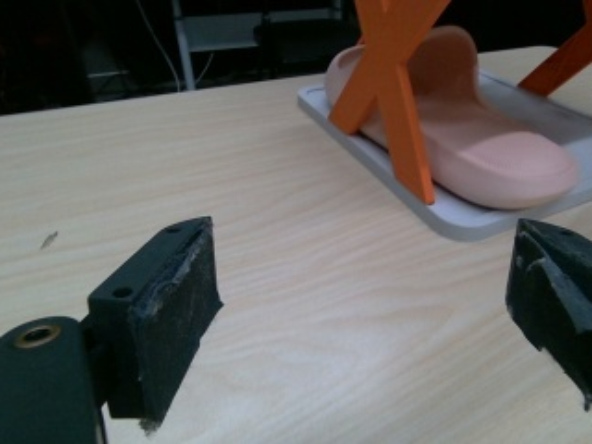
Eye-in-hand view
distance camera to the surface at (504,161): 241 millimetres
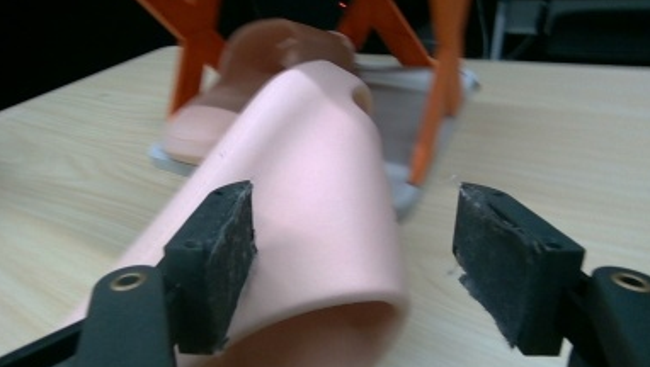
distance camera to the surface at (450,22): 220 millimetres
